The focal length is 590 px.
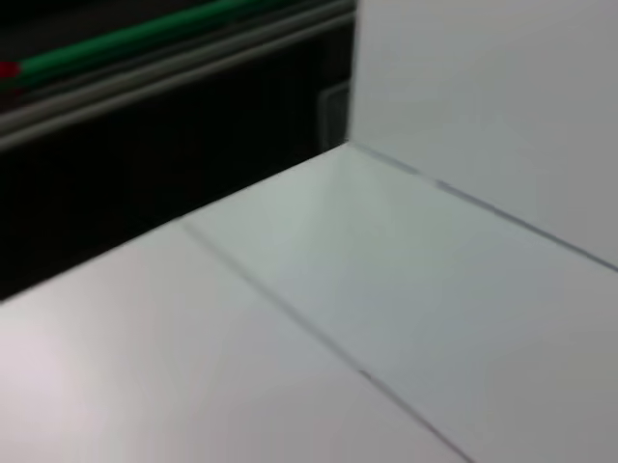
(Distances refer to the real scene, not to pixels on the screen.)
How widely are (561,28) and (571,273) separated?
0.325 meters

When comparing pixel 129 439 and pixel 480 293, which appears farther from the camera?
pixel 480 293

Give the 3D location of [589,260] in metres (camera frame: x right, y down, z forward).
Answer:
(0.401, 0.037, 0.830)

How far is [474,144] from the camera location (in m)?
0.917

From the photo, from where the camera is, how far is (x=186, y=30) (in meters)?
2.029

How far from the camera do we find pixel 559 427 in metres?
0.632

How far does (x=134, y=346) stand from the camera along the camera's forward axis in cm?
74.6

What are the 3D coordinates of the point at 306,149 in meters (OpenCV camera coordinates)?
(0.020, -0.415, 2.876)

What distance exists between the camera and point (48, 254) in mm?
2127

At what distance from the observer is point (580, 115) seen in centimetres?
77.7

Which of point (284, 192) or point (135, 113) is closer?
point (284, 192)

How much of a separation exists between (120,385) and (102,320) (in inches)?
4.56

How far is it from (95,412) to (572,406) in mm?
531

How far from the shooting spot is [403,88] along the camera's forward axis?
0.985 meters

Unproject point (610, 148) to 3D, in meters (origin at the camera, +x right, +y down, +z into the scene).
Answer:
(0.395, -0.111, 0.762)

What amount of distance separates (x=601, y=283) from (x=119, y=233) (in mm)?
1847

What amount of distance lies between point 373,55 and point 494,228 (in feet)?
1.181

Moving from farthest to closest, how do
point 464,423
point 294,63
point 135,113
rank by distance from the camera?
point 294,63 > point 135,113 > point 464,423

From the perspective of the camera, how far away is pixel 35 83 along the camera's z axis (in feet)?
5.850

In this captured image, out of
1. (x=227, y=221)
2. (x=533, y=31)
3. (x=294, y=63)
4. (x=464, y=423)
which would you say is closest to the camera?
(x=464, y=423)

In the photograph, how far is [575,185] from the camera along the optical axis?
81.4 cm

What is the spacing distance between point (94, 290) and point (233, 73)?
1580 mm

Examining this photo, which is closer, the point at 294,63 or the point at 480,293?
the point at 480,293
